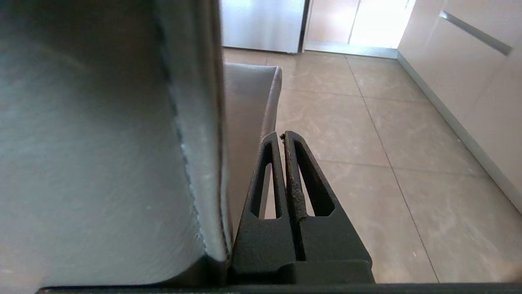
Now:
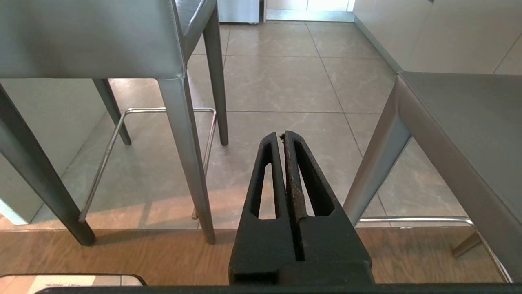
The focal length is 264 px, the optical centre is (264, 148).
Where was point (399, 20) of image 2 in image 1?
[458, 67]
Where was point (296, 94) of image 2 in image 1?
[337, 139]
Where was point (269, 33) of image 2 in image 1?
[308, 65]
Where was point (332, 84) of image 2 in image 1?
[376, 130]
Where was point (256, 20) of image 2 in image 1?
[295, 50]
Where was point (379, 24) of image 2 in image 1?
[430, 67]
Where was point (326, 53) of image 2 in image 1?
[369, 93]
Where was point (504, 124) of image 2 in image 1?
out of view
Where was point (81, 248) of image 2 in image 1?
out of view
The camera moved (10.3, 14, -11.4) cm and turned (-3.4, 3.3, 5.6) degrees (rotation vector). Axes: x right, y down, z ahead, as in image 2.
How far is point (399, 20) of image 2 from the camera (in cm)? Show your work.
Match in image 1: (458, 67)
Lens distortion: small
Corrected for the turn = (458, 67) rotated by (3.4, -3.3, -5.6) degrees = (430, 35)
Shift in x = 430 − 399 = 31 px
Pixels from centre = 430 − 264 = 166 px
Depth = (focal length × move right − pixels from centre × move ahead) ÷ shift = (264 × 10.3 − 166 × (-11.4)) ÷ 31 = (2719.2 − (-1892.4)) ÷ 31 = 4611.6 ÷ 31 = 148.8 cm
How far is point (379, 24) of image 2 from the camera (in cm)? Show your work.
Match in image 1: (430, 67)
Lens distortion: small
Corrected for the turn = (430, 67) rotated by (3.4, -3.3, -5.6) degrees = (404, 37)
Shift in x = 404 − 379 = 25 px
Pixels from centre = 404 − 264 = 140 px
Depth = (focal length × move right − pixels from centre × move ahead) ÷ shift = (264 × 10.3 − 140 × (-11.4)) ÷ 25 = (2719.2 − (-1596)) ÷ 25 = 4315.2 ÷ 25 = 172.6 cm
